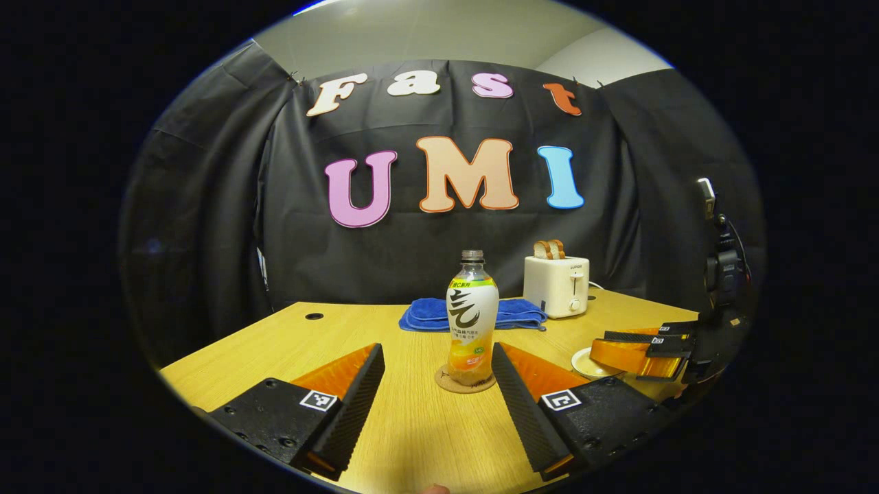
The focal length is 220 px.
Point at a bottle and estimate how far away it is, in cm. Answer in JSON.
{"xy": [471, 293], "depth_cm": 23.2}
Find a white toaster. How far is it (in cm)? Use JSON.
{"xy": [557, 276], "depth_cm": 48.5}
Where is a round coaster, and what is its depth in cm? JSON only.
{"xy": [447, 383], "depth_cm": 25.8}
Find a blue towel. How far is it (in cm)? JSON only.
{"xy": [426, 316], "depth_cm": 50.7}
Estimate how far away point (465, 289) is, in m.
0.234
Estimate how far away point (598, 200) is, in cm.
72.1
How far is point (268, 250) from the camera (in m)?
0.665
